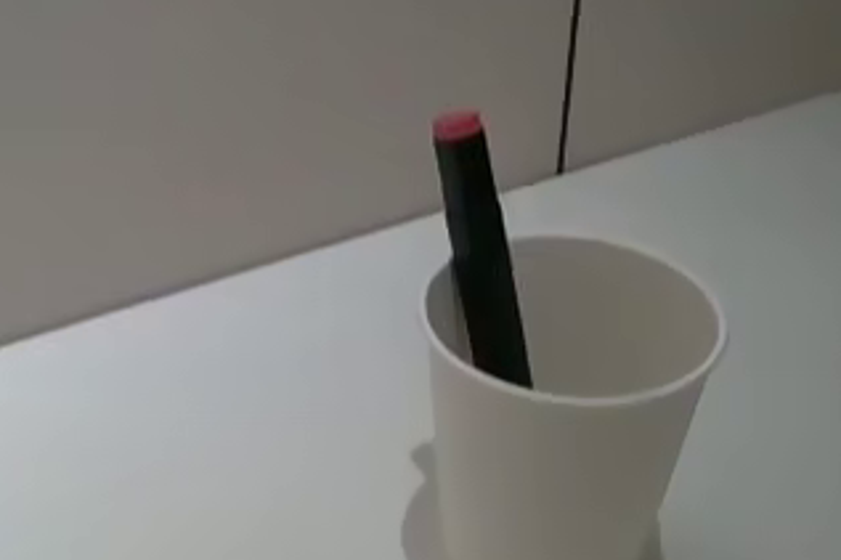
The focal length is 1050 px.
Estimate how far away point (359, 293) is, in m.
0.443
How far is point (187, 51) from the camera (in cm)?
40.5
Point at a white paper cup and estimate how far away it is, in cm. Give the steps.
Pixel: (553, 471)
Opposite edges: (436, 436), (685, 436)
Span in pixels = 685 − 436 = 249 px
Real span ≈ 6.5 cm
Depth = focal length × real span / span in pixels = 1050 × 6.5 / 249 = 27.4 cm
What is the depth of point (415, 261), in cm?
46.1
